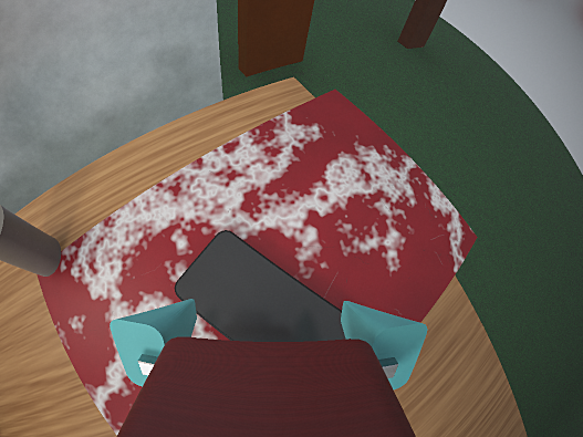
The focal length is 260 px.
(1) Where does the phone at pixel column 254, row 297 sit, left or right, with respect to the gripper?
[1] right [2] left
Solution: [2] left
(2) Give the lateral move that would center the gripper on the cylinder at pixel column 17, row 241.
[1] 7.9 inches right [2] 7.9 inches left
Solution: [2] 7.9 inches left
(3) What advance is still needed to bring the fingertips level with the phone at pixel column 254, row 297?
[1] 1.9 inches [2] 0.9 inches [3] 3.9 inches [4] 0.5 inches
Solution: [1] 1.9 inches
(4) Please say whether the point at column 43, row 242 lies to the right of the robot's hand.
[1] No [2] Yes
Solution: [1] No
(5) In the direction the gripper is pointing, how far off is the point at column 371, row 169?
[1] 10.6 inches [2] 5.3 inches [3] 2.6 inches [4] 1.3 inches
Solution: [2] 5.3 inches
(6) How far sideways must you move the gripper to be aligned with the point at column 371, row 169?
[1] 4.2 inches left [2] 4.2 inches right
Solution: [2] 4.2 inches right
